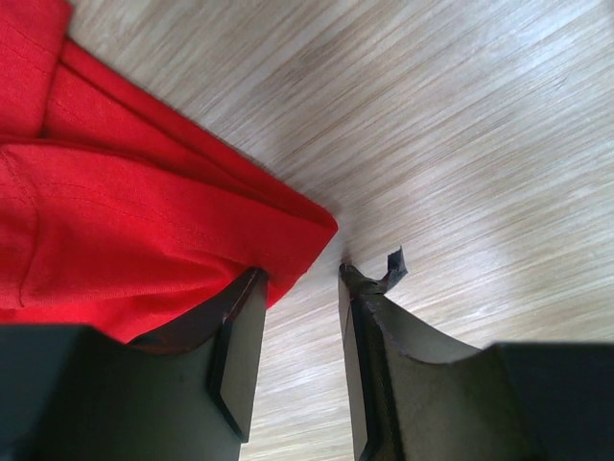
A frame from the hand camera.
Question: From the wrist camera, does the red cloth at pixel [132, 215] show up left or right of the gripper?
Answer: Left

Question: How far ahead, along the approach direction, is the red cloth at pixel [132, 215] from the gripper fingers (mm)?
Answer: 10 mm

